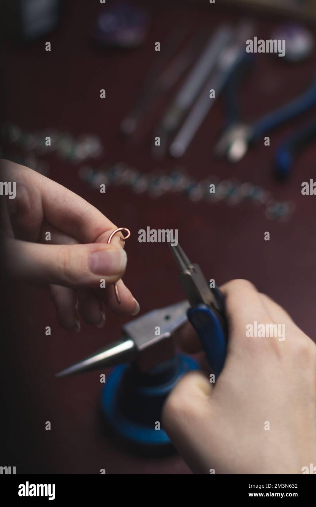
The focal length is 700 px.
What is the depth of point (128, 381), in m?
0.39
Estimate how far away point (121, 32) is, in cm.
67.6
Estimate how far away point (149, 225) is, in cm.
50.3
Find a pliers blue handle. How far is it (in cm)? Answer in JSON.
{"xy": [209, 335], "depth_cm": 34.0}
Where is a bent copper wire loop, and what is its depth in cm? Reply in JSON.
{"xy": [122, 239], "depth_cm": 37.2}
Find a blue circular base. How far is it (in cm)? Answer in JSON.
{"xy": [141, 397], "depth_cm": 38.5}
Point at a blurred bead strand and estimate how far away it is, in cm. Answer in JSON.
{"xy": [186, 188], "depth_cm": 53.1}
